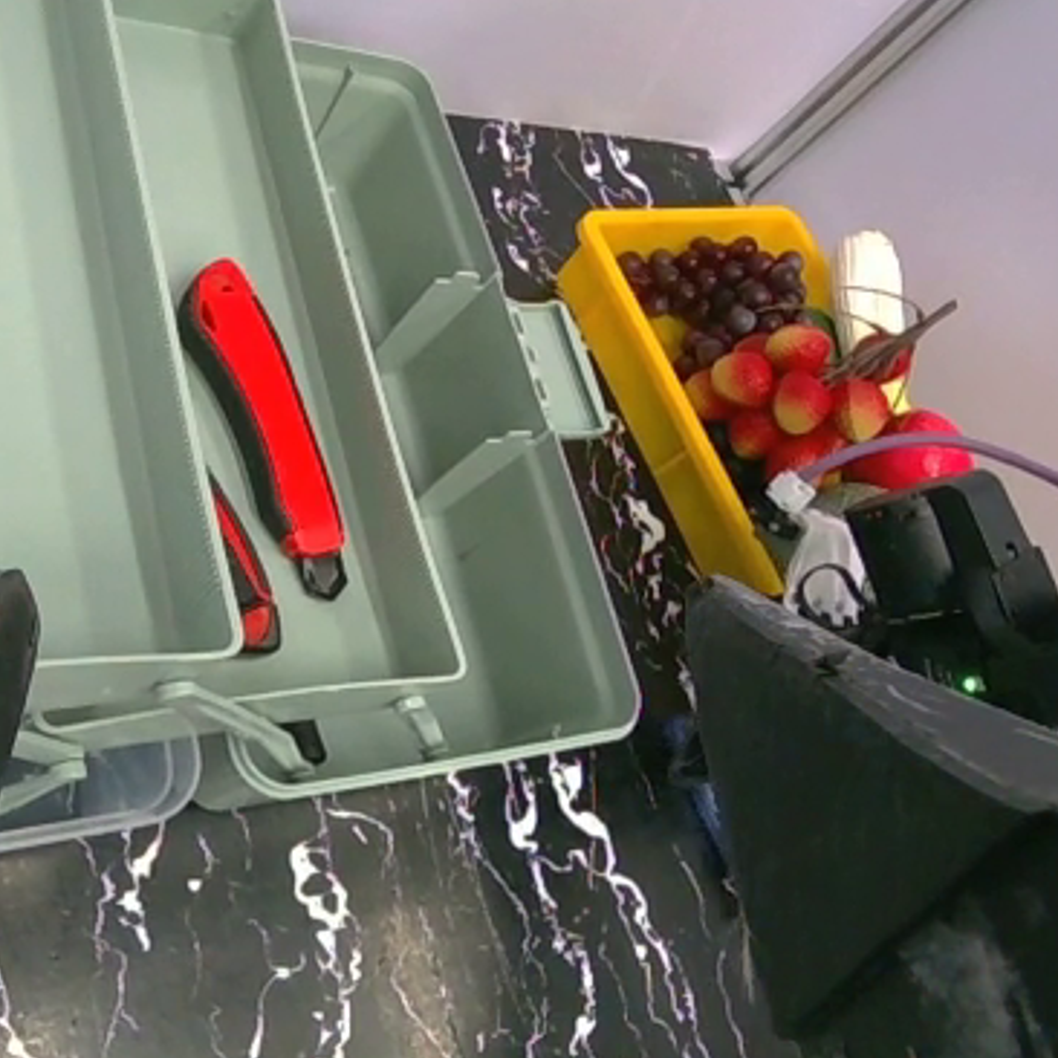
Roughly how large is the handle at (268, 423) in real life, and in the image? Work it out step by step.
Real span ≈ 15.2 cm
Edges: (201, 274), (342, 588)
Span in pixels = √((342 - 201)² + (588 - 274)²) = 344 px
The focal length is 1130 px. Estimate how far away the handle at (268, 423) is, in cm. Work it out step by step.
Distance = focal length × real span / span in pixels = 1130 × 15.2 / 344 = 49.9 cm
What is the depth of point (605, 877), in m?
0.62
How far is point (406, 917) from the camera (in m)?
0.56
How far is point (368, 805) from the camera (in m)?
0.58
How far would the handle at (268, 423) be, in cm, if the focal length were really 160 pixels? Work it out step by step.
Distance = focal length × real span / span in pixels = 160 × 15.2 / 344 = 7.1 cm
